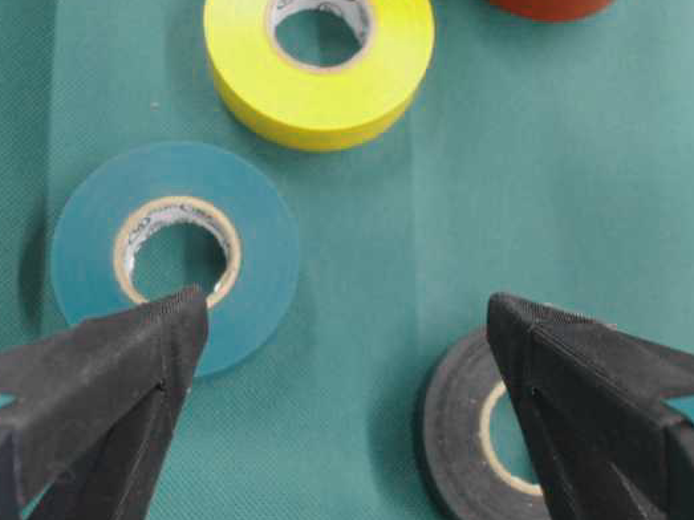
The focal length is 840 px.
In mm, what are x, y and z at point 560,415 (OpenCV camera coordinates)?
(35, 25, 138)

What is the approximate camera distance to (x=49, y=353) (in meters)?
0.119

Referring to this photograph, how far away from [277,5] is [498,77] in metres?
0.080

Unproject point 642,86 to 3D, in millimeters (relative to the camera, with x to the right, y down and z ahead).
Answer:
(105, -62, 303)

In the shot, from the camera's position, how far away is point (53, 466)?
102 millimetres

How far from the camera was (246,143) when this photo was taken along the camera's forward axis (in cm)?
27.9

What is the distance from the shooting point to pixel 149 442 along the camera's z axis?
0.138 metres

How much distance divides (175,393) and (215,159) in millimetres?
121

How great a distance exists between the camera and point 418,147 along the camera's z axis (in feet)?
0.940

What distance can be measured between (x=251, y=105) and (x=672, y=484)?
19.7cm

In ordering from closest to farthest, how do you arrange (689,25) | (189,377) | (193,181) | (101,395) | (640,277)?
1. (101,395)
2. (189,377)
3. (193,181)
4. (640,277)
5. (689,25)

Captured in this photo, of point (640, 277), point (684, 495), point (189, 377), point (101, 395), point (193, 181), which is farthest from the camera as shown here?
point (640, 277)

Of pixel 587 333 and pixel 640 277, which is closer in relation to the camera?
pixel 587 333

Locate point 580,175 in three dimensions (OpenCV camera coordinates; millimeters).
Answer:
(80, -29, 291)

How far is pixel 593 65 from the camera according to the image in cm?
30.3

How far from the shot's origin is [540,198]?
28.7cm

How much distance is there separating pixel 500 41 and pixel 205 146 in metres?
0.115

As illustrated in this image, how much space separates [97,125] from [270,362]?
0.314ft

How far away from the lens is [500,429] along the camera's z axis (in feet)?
0.866

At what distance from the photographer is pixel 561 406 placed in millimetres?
131

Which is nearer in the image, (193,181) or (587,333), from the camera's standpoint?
(587,333)

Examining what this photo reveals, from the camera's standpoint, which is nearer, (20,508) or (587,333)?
(20,508)
